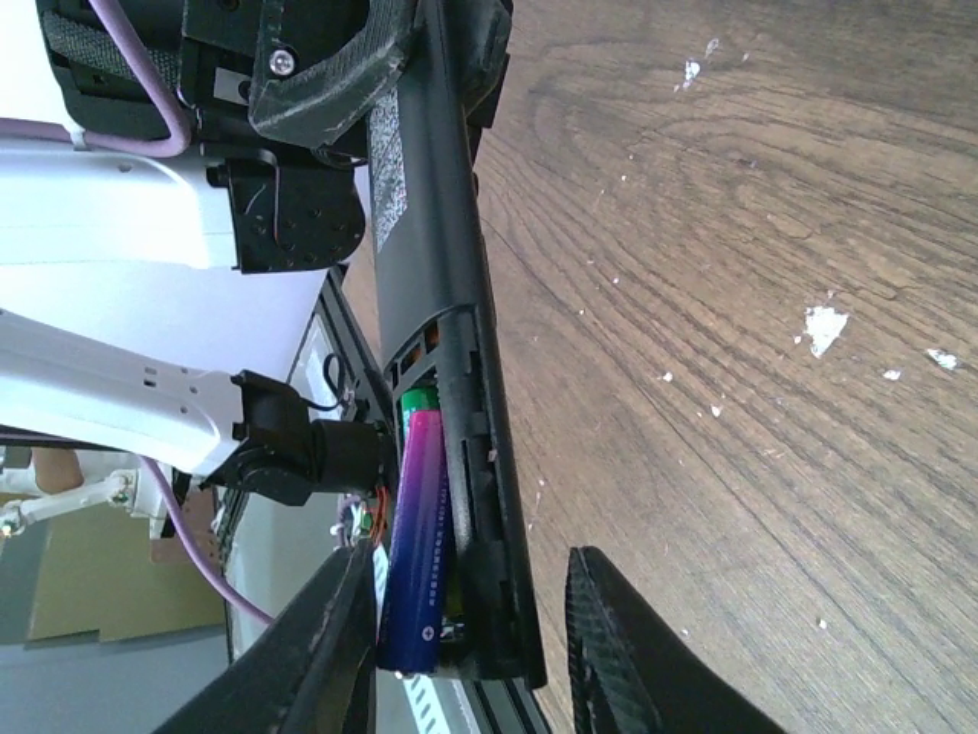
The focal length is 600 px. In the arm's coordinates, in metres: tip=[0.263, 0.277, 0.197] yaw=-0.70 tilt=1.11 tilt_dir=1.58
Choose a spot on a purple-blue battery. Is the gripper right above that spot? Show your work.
Purple-blue battery: at (408, 638)
Where the gripper would land: (495, 582)
Offset right in the picture: about -0.008 m
Offset up in the picture: about -0.008 m
Picture right, in the arm's axes = (cos(yaw), sin(yaw)) = (cos(-0.70), sin(-0.70)) = (0.765, -0.644)
Picture up, in the arm's axes = (-sin(yaw), cos(yaw)) = (0.644, 0.765)
Move = offset right * picture right + offset up * picture up = -0.008 * (0.765, -0.644) + (-0.008) * (0.644, 0.765) = (-0.011, -0.001) m
Target = tip + move = (0.263, 0.277) + (-0.011, -0.001) = (0.252, 0.276) m
Distance to move = sqrt((-0.011)^2 + (-0.001)^2) = 0.011 m
Lined up (within 0.02 m)? 0.011 < 0.02, so yes
